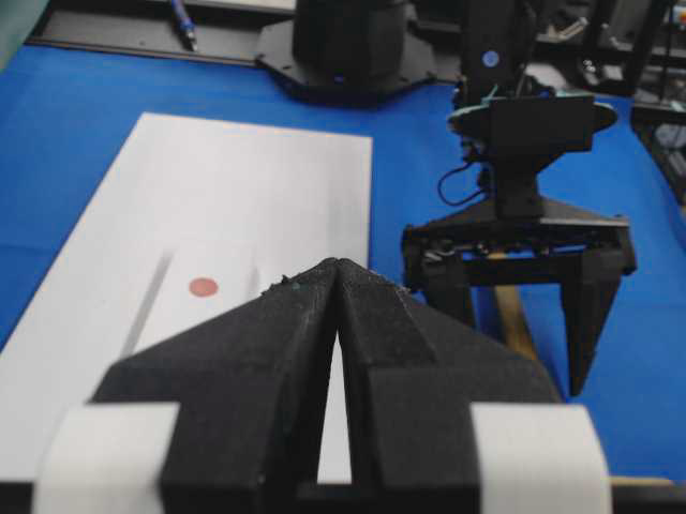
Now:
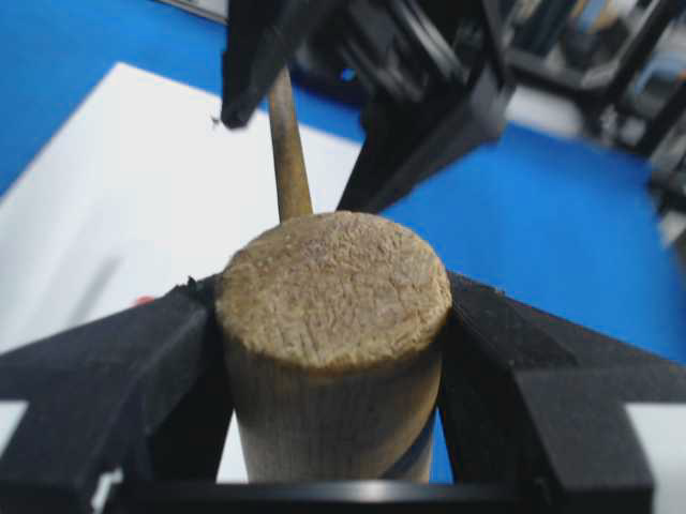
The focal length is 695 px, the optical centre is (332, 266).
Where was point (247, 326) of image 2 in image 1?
moved
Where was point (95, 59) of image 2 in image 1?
[120, 113]
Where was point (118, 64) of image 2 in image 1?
[143, 115]
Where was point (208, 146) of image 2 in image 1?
[228, 161]
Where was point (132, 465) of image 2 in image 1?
on the gripper
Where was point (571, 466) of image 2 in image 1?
on the gripper
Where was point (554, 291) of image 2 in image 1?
hidden
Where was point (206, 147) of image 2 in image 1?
[226, 162]
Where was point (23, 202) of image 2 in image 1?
[85, 232]
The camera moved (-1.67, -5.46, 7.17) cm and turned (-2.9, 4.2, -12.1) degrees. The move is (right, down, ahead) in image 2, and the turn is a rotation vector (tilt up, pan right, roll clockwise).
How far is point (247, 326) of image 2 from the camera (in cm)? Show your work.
Same point in image 1: it moved, so can't triangulate
Estimated depth ≈ 11.3 cm
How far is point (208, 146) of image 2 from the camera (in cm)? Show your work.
Same point in image 1: (228, 161)
Lens distortion: small
Without the rotation = (228, 161) rotated by (2.9, -4.2, 12.1) degrees = (203, 98)
Shift in y = 98 − 146 = -48 px
Pixels from centre = 98 − 266 = -168 px
Depth = (focal length × move down − pixels from centre × move ahead) ÷ shift = (695 × (-5.46) − (-168) × 7.17) ÷ (-48) = (-3794.7 − (-1204.56)) ÷ (-48) = -2590.14 ÷ (-48) = 54.0 cm
